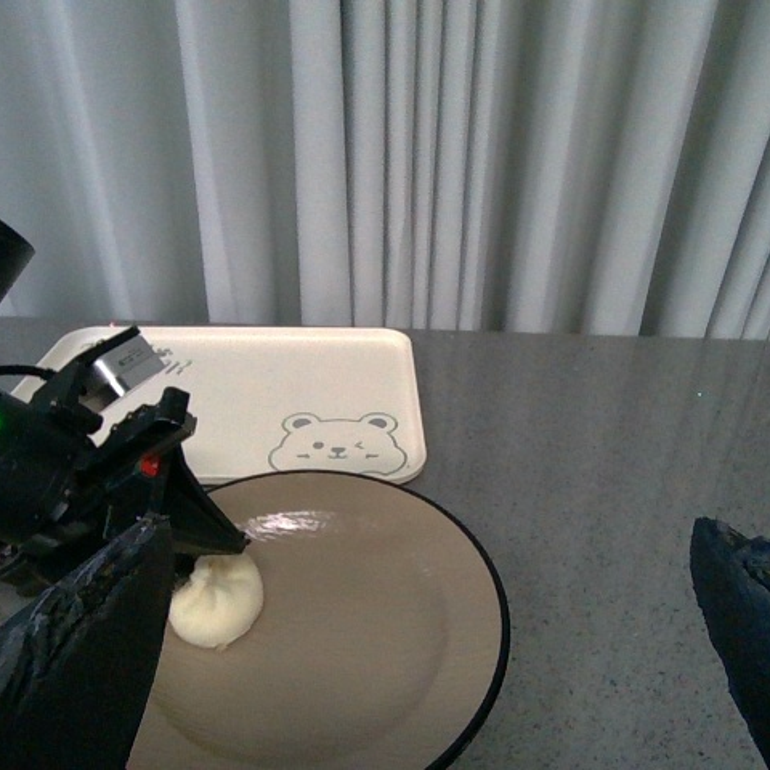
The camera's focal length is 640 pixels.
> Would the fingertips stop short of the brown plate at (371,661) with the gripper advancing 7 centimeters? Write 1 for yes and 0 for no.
1
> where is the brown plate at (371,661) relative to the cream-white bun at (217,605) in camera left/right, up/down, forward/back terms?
Right by 8.1 centimeters, down by 3.1 centimeters and forward by 0.4 centimeters
